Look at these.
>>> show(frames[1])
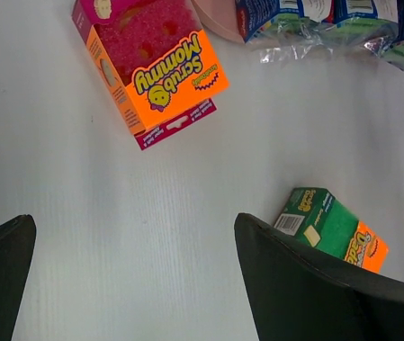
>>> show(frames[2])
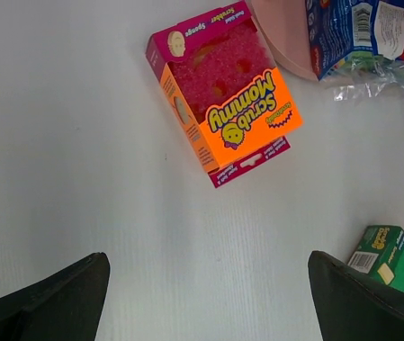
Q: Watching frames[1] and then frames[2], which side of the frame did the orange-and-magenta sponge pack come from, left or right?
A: Left.
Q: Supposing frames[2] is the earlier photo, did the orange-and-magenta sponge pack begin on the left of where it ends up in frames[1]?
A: No.
